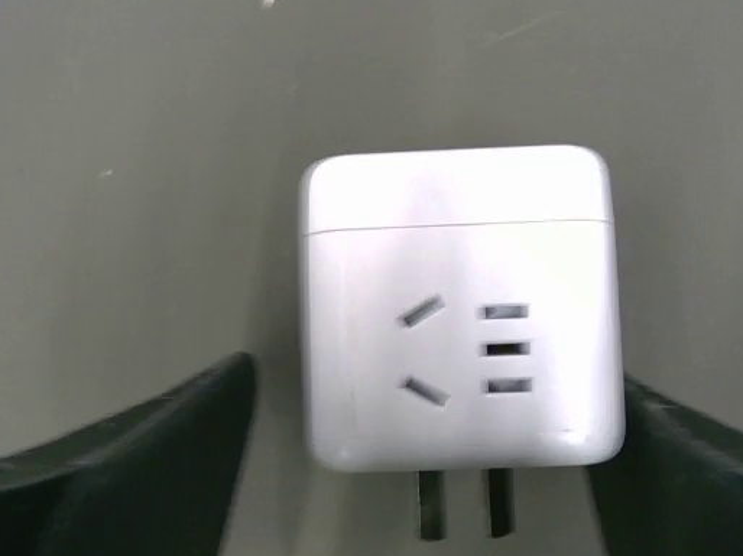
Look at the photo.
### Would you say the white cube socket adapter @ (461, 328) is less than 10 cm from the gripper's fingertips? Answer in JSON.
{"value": true}

